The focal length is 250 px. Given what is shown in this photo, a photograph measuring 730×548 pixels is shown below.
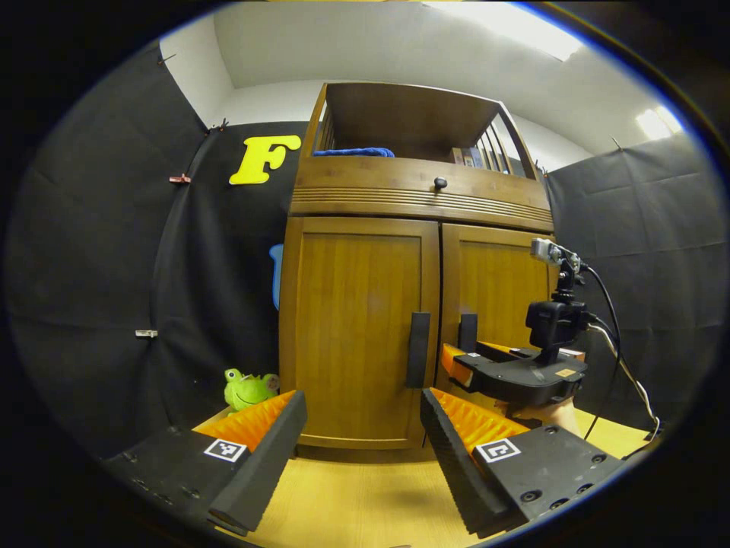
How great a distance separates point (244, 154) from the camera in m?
0.884

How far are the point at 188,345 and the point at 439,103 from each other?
1.359 meters

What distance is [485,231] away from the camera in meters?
0.426

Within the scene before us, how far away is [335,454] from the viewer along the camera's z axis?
16.75 inches

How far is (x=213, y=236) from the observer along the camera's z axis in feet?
2.666

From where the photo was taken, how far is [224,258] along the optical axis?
0.817 meters

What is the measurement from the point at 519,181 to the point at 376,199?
34.7cm

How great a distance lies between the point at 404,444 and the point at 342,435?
13.3cm

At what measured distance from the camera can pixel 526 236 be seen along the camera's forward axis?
1.390ft

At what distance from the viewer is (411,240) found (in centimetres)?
42.8

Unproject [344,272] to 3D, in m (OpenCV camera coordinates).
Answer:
(-0.035, -0.004, 0.418)

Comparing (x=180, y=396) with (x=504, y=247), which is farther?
(x=180, y=396)

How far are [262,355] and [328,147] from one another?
0.882 metres

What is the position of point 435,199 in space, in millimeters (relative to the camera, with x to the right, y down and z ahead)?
(135, -164, 435)

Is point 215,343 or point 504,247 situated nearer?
point 504,247

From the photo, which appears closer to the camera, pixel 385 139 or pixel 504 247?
pixel 504 247

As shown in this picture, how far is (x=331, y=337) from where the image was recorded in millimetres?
403

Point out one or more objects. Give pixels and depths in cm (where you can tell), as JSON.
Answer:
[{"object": "cabinet", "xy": [410, 304], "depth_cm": 41.7}, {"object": "wooden floor", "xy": [357, 502]}, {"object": "green frog toy", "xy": [249, 389], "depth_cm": 45.6}, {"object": "cable", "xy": [620, 362]}]
